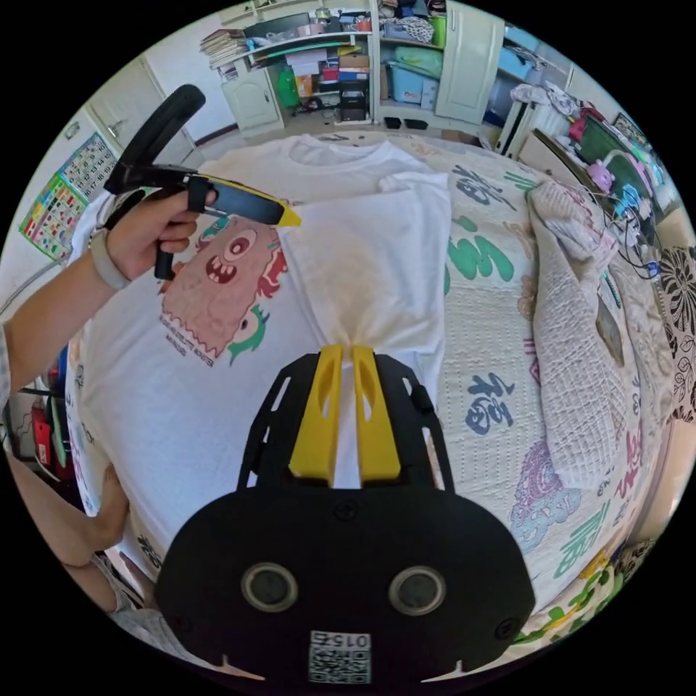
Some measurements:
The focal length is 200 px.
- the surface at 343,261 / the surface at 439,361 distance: 0.132 meters
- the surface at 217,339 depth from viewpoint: 0.188 meters
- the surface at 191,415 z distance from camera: 0.173 meters
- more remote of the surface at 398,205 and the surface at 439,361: The surface at 398,205
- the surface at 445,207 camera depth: 0.203 meters
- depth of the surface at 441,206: 0.203 meters
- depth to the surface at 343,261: 0.191 meters
